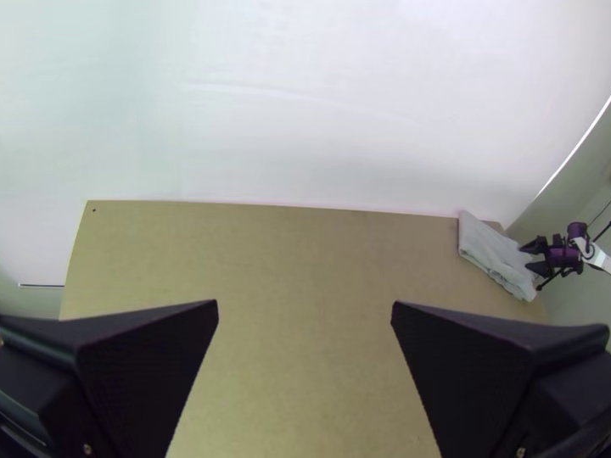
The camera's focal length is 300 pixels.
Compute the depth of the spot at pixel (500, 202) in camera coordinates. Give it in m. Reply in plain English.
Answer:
Somewhere near 0.890 metres.
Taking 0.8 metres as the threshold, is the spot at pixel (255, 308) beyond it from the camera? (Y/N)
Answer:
N
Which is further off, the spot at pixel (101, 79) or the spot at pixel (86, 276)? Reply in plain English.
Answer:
The spot at pixel (86, 276) is the more distant one.
